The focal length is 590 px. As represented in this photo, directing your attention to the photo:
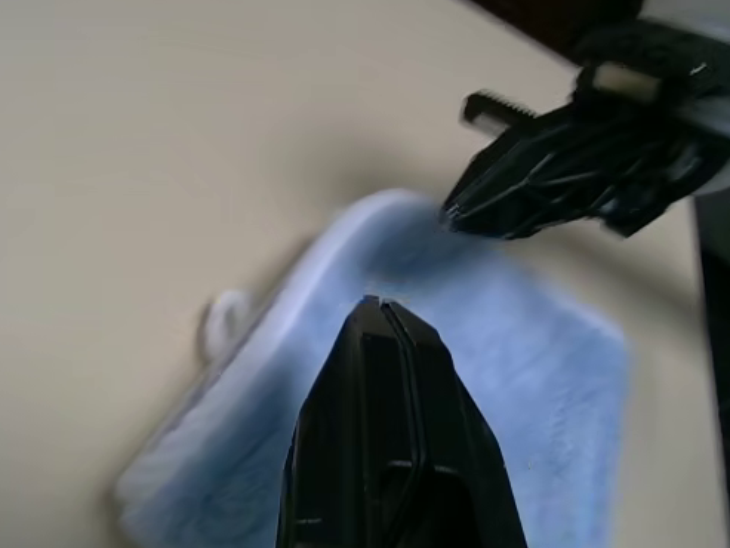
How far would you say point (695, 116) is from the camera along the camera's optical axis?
0.705ft

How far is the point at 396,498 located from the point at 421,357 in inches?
1.20

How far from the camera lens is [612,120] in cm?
22.2

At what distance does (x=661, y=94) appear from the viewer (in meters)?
0.215

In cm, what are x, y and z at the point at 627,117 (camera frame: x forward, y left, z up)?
(22.2, -9.7, 5.8)

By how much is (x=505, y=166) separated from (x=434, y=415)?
14.3 centimetres

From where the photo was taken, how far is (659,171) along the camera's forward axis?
0.738 feet

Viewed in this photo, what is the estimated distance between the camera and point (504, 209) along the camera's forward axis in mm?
219

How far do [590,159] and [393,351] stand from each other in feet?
0.487

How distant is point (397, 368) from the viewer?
10.1 cm

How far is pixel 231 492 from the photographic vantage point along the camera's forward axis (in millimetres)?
171

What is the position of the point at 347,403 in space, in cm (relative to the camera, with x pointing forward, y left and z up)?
(9.3, 0.3, -2.1)

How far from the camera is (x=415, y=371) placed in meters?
0.101

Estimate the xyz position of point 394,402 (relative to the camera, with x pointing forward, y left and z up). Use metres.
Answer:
(0.093, -0.005, -0.020)

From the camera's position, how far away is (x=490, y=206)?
8.51 inches
